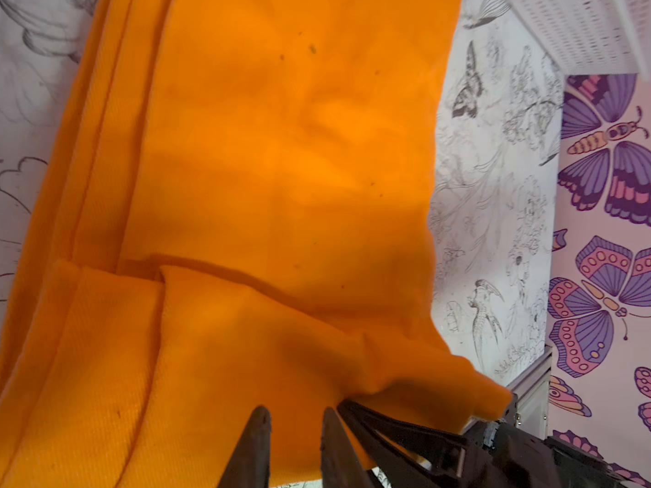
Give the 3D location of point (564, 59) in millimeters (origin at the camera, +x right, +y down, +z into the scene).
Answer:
(368, -268, 524)

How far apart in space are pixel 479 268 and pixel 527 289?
202mm

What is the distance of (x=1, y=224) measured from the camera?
0.391 feet

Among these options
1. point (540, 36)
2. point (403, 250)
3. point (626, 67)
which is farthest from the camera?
point (626, 67)

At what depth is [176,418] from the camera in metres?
0.138

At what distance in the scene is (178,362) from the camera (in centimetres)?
13.7

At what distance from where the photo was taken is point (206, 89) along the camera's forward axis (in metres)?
0.151

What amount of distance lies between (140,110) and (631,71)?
0.699 metres

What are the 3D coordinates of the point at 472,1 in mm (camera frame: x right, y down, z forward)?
(162, -253, 367)

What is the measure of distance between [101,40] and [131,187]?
63 millimetres

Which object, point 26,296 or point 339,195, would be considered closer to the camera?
point 26,296

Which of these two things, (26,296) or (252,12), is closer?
(26,296)

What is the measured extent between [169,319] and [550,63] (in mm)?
679

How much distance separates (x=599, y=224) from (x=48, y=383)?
80.9 cm

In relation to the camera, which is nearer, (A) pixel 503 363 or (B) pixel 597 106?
(A) pixel 503 363

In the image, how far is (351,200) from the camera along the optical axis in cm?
21.4

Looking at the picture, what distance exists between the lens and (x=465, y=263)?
403 mm

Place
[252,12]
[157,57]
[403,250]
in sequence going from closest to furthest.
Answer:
[157,57], [252,12], [403,250]

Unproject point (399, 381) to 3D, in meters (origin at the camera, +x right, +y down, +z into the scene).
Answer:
(0.048, 0.085, 0.207)

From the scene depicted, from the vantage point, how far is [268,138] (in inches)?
6.78

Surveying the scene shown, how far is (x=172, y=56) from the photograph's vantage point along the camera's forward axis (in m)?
0.142

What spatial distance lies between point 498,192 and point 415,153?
25.5 cm

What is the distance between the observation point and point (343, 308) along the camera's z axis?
8.55 inches
